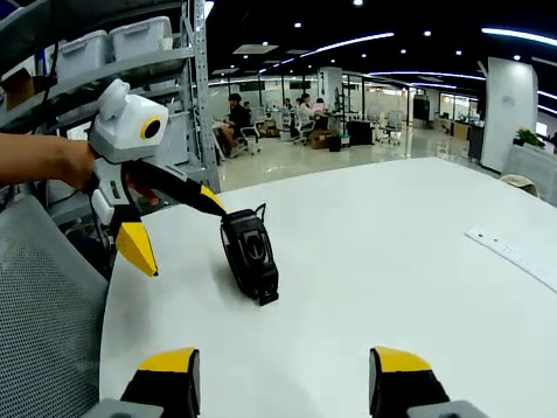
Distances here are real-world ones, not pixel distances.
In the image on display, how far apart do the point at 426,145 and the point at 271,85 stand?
4.137m

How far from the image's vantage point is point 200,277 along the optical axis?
12.30 inches

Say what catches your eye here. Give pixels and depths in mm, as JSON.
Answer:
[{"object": "tape measure", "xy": [252, 252], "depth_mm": 256}]

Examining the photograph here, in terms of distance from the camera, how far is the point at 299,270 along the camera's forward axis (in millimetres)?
314

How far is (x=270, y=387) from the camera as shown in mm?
167

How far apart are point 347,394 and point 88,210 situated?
1.132 meters

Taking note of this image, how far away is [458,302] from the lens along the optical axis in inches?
8.72

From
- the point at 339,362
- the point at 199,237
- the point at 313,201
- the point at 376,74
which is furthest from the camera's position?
the point at 376,74

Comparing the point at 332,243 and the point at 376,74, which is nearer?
the point at 332,243

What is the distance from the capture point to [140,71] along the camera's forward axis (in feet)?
3.218

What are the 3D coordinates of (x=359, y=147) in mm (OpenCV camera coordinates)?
(1654, -1303, 4851)

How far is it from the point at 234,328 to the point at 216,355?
37 millimetres

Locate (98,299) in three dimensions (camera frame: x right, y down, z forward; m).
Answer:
(-0.272, 0.126, 0.280)

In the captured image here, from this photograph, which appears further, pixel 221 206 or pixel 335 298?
pixel 221 206

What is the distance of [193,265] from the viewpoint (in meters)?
0.339

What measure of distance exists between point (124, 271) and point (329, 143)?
4.825 m

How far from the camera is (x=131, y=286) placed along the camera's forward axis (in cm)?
29.8

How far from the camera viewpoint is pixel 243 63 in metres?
5.709
